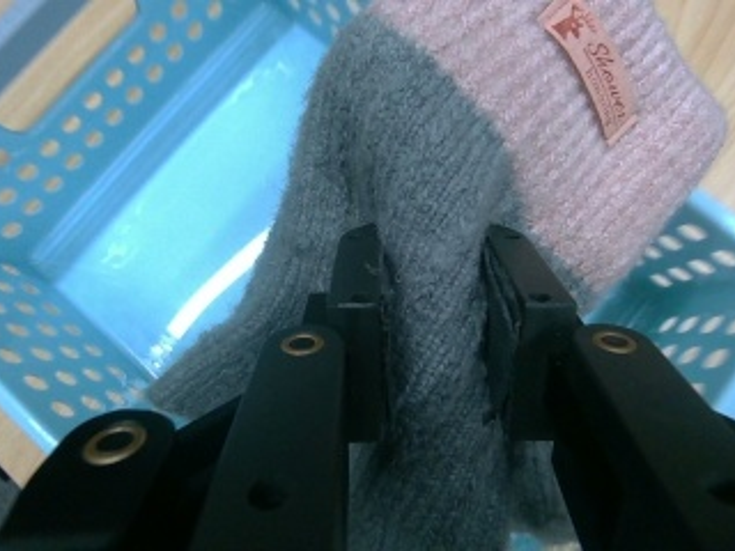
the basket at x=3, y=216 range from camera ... 0.248 metres.
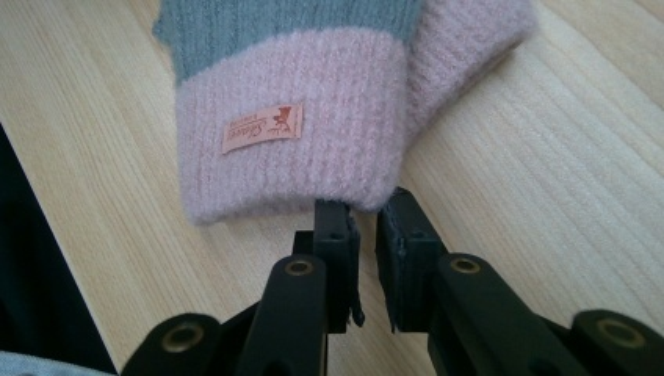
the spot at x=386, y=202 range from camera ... 0.089 metres.
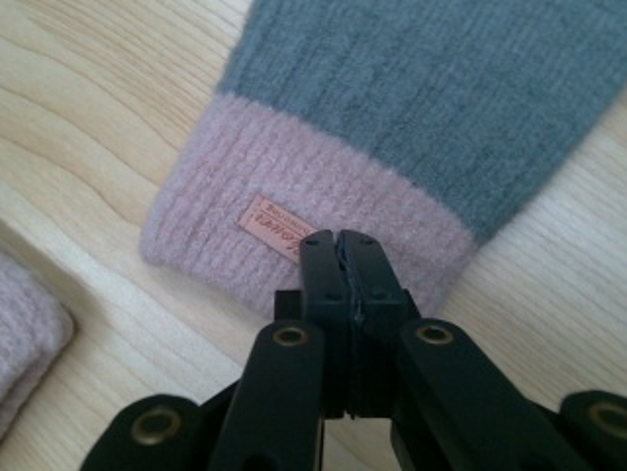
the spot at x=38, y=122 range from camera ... 0.140 metres.
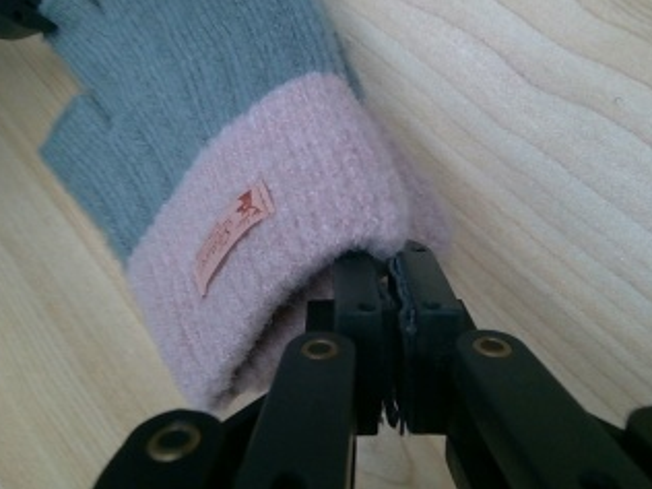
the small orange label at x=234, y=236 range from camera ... 0.116 metres.
